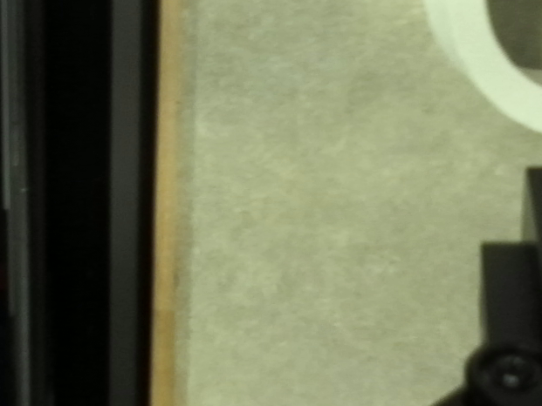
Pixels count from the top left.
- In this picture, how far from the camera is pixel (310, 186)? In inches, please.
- I'd estimate 9 inches.
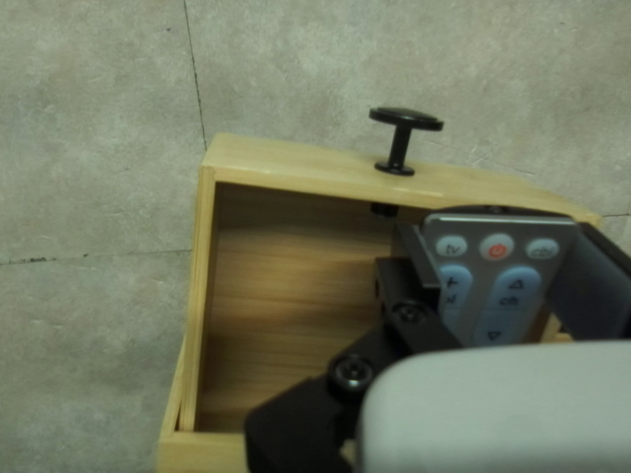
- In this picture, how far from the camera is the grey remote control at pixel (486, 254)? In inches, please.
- I'd estimate 6 inches.
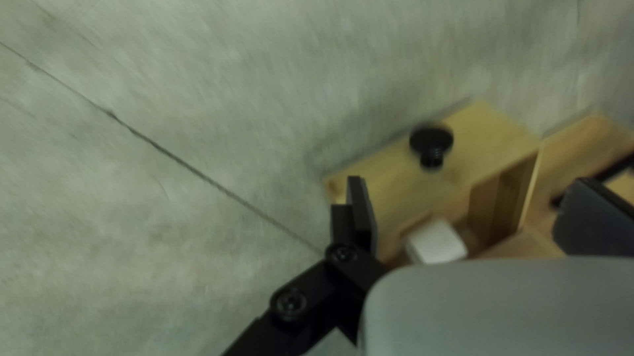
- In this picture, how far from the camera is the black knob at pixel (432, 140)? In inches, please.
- I'd estimate 10 inches.
